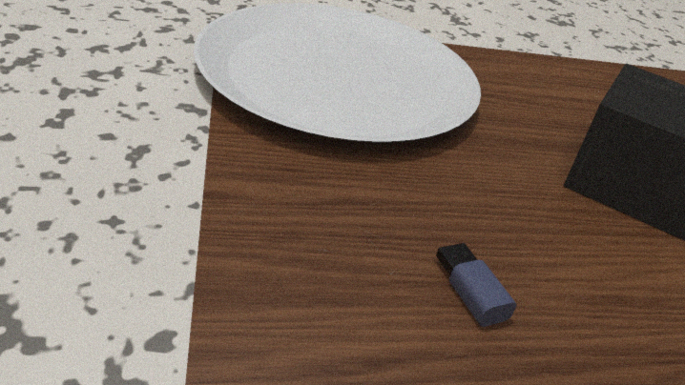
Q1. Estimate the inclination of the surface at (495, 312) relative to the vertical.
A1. Approximately 1 degree

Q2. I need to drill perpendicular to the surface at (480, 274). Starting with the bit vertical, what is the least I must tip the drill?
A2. Approximately 0 degrees

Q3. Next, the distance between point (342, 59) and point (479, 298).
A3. Approximately 18.9 centimeters

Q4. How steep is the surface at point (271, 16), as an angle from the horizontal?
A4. Approximately 29 degrees

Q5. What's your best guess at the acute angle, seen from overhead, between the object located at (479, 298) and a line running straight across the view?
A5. Approximately 67 degrees

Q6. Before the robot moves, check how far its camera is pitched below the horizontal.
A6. Approximately 37 degrees

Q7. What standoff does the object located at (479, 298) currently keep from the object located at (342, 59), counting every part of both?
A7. Approximately 6.4 centimeters

